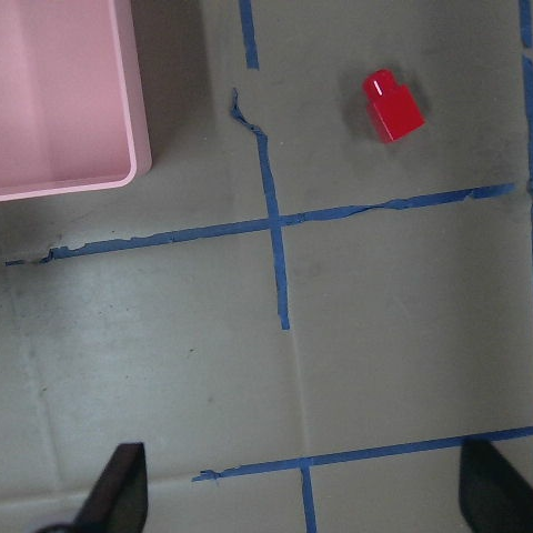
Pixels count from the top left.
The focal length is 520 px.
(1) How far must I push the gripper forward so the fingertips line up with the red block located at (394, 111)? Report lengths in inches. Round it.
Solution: Roughly 11 in.
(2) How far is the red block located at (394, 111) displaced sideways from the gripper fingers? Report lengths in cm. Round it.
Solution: 10 cm to the right.
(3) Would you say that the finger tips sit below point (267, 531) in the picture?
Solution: No.
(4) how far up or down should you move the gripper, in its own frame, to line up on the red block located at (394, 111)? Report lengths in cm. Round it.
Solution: 15 cm up.
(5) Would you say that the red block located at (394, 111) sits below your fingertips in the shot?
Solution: No.
